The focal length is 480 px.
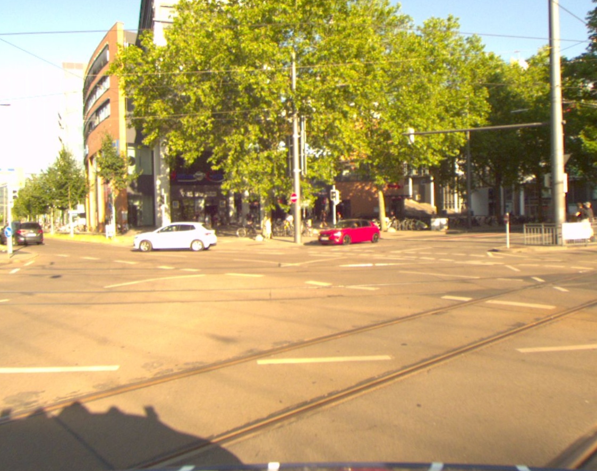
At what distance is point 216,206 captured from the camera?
62.3m

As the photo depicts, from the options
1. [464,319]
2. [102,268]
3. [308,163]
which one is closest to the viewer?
[464,319]

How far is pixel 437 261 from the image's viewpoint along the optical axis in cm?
1696

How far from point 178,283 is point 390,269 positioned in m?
6.68

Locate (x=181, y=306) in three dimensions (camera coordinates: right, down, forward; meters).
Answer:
(-2.25, 1.34, 9.05)

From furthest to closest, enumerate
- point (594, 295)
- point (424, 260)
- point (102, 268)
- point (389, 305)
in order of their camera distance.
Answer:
point (424, 260), point (102, 268), point (594, 295), point (389, 305)

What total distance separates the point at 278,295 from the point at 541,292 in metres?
5.54

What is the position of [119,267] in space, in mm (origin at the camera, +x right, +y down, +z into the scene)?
(-6167, 1083, 16208)

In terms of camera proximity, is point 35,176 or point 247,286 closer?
point 247,286

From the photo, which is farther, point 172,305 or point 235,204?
point 235,204

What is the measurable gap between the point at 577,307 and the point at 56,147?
145ft

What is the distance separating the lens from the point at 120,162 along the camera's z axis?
33559 mm

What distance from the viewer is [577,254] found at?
18661 millimetres

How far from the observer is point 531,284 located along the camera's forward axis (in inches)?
454

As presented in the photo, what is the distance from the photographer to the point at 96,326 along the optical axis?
24.6 feet

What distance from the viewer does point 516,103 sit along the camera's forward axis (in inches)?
1847

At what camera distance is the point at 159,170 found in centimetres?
5136

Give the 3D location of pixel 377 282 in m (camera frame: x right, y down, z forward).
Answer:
(1.86, 1.14, 11.80)

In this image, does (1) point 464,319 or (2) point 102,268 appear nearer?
(1) point 464,319

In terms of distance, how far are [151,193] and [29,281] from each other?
44222mm

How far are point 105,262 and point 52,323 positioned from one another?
10.7m

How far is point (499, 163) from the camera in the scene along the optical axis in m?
54.5

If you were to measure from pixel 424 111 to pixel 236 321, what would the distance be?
30.8 meters
